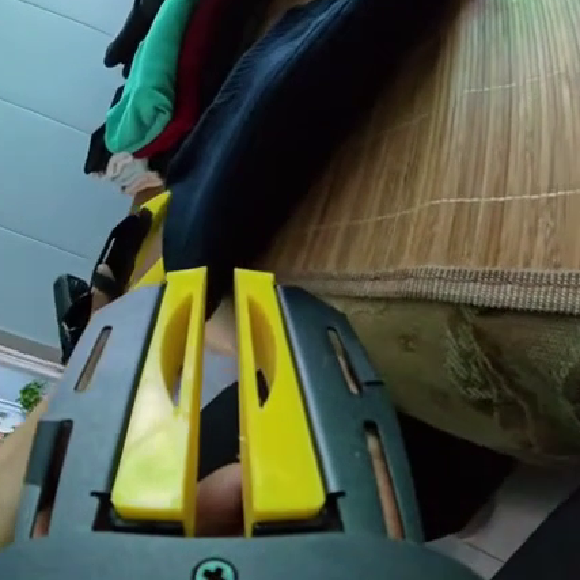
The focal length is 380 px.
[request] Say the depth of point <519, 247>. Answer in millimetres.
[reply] around 140 millimetres
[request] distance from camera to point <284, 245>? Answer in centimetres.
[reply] around 28.4 centimetres
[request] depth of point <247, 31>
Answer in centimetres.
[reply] around 60.4 centimetres
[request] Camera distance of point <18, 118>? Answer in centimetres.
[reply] around 120.2 centimetres
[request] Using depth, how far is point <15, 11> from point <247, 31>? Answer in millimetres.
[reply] around 1466 millimetres
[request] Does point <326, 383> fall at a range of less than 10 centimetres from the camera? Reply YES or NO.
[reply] YES
